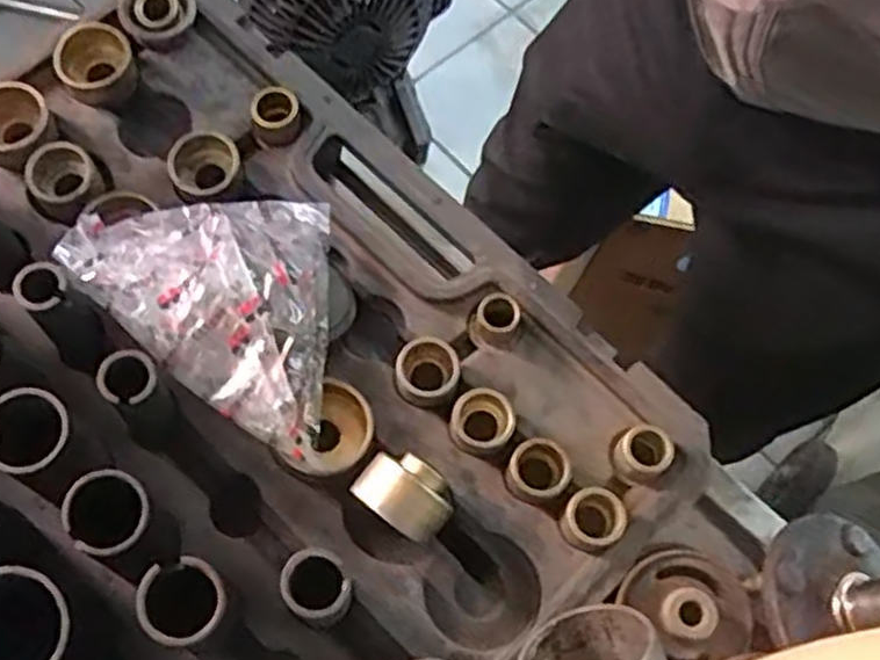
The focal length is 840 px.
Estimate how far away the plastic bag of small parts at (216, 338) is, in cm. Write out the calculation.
Edges: (53, 257), (329, 257)
Actual span ≈ 16.6 cm
Span in pixels = 329 - 53 = 276 px
Distance from the camera = focal length * actual span / span in pixels = 840 * 16.6 / 276 = 50.5 cm
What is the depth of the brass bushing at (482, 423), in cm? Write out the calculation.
Edges: (482, 387), (482, 458)
Actual span ≈ 4.3 cm
Span in pixels = 458 - 387 = 71 px
Distance from the camera = focal length * actual span / span in pixels = 840 * 4.3 / 71 = 50.9 cm
